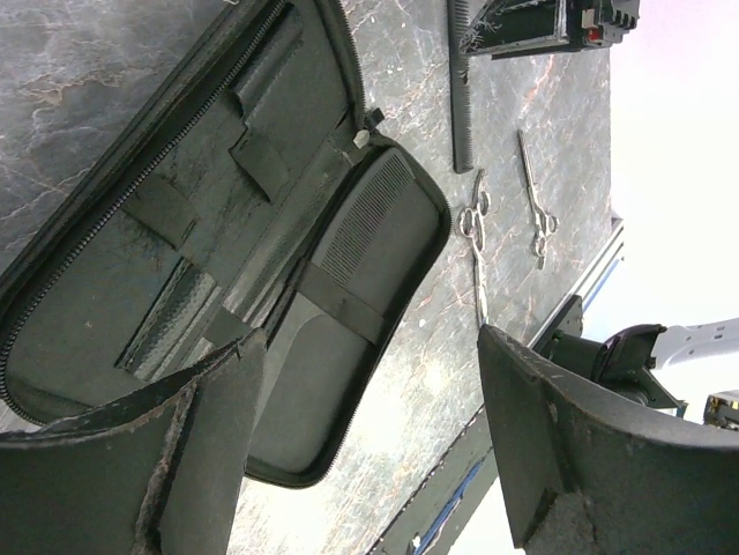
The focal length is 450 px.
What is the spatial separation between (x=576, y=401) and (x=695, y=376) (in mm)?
447

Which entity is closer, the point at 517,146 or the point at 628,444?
the point at 628,444

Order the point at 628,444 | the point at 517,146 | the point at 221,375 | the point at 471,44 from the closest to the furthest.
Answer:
the point at 628,444, the point at 221,375, the point at 471,44, the point at 517,146

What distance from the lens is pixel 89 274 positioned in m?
0.164

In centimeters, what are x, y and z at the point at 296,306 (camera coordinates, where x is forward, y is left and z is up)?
(26.4, 4.7, -1.6)

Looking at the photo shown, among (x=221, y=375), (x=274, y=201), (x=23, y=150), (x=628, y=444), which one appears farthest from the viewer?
(x=274, y=201)

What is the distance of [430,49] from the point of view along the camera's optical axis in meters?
0.330

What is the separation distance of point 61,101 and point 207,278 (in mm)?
90

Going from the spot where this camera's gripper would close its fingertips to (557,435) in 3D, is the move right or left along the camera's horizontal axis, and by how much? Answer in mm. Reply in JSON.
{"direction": "right", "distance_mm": 35}

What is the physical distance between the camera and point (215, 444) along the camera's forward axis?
0.333ft

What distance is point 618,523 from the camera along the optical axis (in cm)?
6.5

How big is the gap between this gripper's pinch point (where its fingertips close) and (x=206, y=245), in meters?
0.104

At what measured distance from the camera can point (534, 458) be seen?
9.6 cm

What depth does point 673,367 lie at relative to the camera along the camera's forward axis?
1.443ft

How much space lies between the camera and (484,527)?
0.532m

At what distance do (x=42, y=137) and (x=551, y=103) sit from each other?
467 mm

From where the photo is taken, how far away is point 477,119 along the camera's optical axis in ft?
1.279

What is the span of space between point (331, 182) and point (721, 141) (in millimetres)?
596

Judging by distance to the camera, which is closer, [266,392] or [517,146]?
[266,392]

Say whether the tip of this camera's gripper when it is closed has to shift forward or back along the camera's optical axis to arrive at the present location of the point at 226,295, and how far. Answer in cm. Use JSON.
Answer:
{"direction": "forward", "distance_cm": 8.1}

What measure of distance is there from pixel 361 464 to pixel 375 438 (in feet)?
0.071

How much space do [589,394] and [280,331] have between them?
0.645ft

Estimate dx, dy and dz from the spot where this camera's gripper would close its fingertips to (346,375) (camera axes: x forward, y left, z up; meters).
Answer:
(0.146, 0.017, -0.044)

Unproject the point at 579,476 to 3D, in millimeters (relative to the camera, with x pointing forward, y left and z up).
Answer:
(75, -34, -33)

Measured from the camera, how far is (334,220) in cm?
27.4

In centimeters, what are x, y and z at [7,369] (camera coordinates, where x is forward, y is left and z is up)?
(14.6, 12.0, -2.9)

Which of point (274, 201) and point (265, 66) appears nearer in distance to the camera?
point (265, 66)
